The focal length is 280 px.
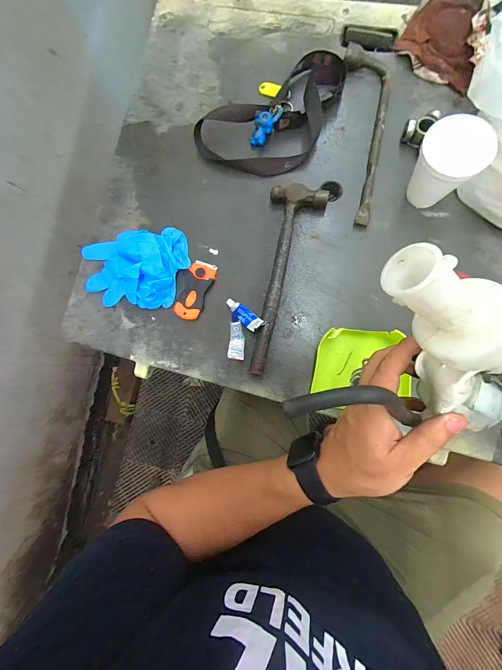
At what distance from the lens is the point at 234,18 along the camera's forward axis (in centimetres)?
49.3

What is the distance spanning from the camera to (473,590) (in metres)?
0.434

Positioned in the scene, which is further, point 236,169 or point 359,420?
point 236,169

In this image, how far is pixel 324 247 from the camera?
0.430 m

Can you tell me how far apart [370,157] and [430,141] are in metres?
0.111

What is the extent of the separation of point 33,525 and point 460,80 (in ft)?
5.166

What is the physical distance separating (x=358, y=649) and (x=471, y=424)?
22.1 cm

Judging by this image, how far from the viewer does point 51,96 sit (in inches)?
29.99

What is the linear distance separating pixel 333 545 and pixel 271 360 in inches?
10.32

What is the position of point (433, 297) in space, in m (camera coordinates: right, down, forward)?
(0.100, -0.020, 0.151)

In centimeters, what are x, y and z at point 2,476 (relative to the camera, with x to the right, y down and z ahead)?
(-71.9, 41.1, 80.1)

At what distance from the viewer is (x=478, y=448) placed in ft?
1.206

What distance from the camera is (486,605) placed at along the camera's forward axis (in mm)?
922

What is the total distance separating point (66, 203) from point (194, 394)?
2.472 feet

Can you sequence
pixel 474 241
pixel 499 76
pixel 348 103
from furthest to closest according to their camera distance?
pixel 348 103
pixel 474 241
pixel 499 76

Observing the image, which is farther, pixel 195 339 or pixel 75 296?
pixel 75 296

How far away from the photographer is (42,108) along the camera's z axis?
749mm

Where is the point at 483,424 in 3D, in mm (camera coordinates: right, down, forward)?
(202, 78, 241)

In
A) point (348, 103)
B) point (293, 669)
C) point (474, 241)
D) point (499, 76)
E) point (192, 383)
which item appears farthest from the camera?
point (192, 383)

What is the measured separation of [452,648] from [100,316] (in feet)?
4.894

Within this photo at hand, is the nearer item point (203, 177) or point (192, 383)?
point (203, 177)

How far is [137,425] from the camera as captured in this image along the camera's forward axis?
1.102 meters

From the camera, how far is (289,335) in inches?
16.74
